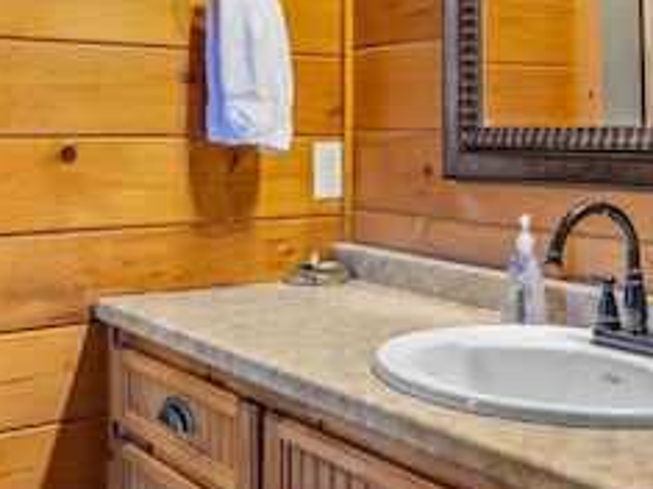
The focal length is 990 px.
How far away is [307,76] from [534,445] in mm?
1205

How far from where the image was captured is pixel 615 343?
1.28 m

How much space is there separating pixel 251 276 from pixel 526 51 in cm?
70

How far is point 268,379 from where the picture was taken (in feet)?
4.24

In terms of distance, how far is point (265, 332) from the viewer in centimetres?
150

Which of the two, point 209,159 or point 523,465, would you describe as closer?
point 523,465

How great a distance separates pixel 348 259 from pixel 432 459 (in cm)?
100

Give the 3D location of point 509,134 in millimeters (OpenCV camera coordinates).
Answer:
(315, -188, 1651)

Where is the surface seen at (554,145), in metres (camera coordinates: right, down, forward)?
(0.37, -0.16, 1.57)

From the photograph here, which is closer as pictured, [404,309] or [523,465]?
[523,465]

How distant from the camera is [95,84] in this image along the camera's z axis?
1774mm

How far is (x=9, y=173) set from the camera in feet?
5.63

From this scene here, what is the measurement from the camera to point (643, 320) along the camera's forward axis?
1.27 metres

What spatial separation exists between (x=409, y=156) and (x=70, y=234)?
633 mm

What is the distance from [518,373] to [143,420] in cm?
64

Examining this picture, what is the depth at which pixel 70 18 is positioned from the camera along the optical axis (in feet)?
5.71

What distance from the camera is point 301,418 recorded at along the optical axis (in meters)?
1.26

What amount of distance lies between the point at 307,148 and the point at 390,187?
19 centimetres

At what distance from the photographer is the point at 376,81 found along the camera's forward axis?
199cm

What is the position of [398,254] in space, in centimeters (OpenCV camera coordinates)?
(14, 2, 191)
